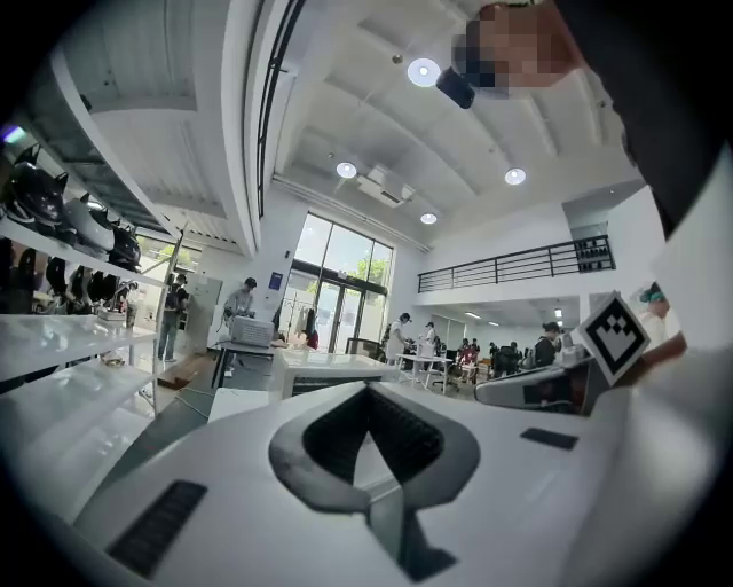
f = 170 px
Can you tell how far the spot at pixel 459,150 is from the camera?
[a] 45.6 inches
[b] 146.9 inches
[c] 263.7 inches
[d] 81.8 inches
b
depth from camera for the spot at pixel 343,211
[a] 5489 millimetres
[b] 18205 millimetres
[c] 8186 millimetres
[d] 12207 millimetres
a
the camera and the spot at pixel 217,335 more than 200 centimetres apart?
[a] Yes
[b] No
a
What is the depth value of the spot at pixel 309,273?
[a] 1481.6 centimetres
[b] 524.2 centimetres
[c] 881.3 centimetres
b
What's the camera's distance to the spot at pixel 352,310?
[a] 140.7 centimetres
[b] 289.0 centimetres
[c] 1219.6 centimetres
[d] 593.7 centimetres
d
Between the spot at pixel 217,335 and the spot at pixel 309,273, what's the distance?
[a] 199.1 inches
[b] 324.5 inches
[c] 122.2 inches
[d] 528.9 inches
c
